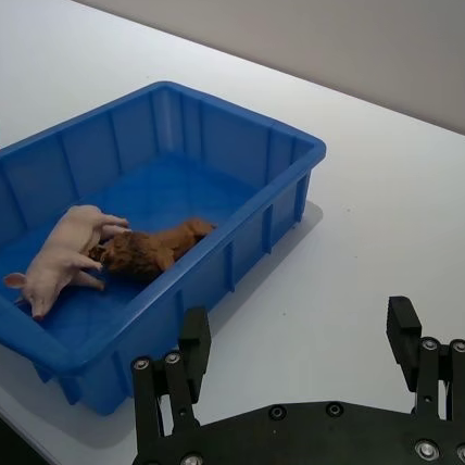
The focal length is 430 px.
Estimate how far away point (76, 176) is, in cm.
34.8
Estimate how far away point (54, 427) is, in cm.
23.3
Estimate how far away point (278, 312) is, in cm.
30.3
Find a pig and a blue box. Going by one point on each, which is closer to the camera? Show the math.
Pig: at (62, 261), depth ≈ 27.6 cm
Blue box: at (168, 154), depth ≈ 42.5 cm
Comparison: 27.6 < 42.5
Closer to the camera: pig
